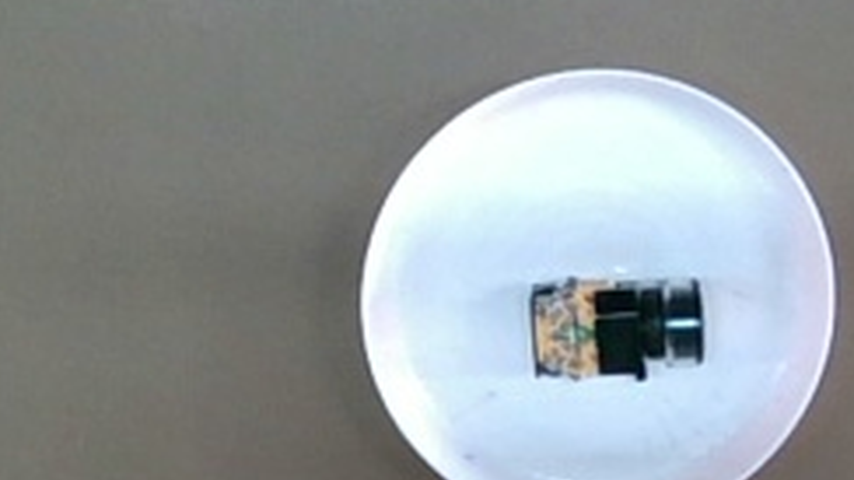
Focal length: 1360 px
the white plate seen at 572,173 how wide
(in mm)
About 184 millimetres.
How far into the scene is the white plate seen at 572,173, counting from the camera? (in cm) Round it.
Maybe 53 centimetres.
